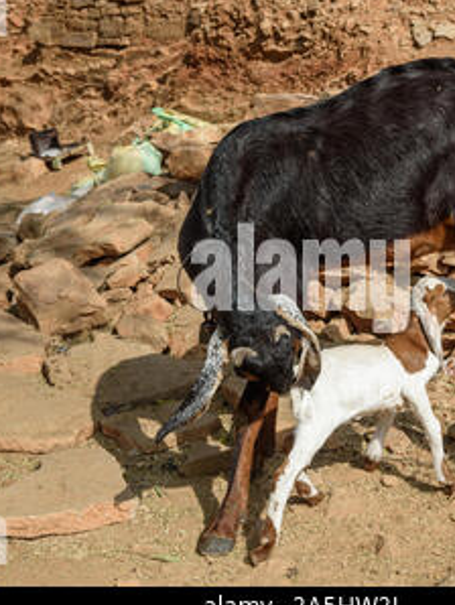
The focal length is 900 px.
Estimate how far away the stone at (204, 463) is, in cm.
437.1
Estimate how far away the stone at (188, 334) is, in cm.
579.7
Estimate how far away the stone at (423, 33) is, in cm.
1091.4
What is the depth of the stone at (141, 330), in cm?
578.9
